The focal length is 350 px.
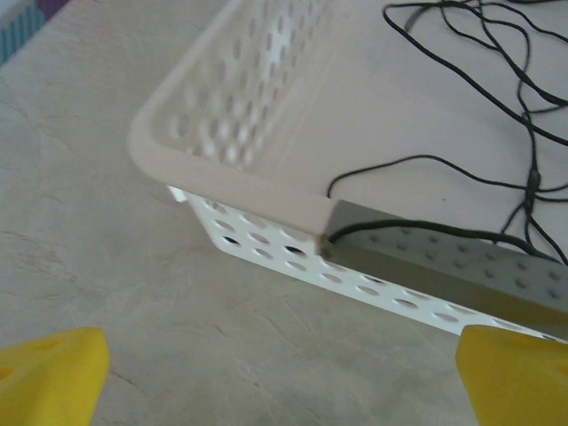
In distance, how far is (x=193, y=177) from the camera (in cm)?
9.4

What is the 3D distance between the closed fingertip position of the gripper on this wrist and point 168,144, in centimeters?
6.7

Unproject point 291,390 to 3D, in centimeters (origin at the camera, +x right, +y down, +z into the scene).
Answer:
(0.5, 7.0, 13.8)

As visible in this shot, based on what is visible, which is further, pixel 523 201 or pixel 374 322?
pixel 523 201

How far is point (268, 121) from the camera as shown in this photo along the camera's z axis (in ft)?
0.61

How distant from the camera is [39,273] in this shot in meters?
0.17

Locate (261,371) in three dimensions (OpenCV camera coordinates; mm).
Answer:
(-7, 64, 142)

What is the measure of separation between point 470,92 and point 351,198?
11.3cm

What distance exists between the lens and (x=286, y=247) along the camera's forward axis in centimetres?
13.3

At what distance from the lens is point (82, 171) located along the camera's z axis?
0.659 feet

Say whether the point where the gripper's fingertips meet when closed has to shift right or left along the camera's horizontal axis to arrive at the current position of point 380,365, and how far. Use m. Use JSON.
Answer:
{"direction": "right", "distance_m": 0.041}

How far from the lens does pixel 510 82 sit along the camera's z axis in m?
0.22

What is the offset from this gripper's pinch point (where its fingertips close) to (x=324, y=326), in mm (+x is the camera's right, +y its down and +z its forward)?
(19, 13, 58)

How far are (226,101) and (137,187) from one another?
0.09 metres

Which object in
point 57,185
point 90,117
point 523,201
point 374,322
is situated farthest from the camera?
point 90,117

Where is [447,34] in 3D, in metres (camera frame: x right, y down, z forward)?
(0.120, -0.128, 0.246)

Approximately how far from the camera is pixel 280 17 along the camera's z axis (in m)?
0.16

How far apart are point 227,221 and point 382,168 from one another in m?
0.10

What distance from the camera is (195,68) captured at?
4.30 inches

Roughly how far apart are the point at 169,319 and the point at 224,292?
2.6cm

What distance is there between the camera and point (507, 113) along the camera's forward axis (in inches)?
7.93

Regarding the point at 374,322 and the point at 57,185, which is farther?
the point at 57,185

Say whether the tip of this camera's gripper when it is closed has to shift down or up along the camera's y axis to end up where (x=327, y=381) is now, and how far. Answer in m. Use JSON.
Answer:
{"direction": "down", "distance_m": 0.032}

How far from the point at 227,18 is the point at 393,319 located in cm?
13.6

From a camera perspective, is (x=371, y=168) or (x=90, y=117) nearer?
(x=371, y=168)

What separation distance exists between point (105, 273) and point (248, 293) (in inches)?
2.78

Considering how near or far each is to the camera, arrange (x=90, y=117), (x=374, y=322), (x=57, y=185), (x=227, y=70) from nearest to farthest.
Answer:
(x=227, y=70) → (x=374, y=322) → (x=57, y=185) → (x=90, y=117)
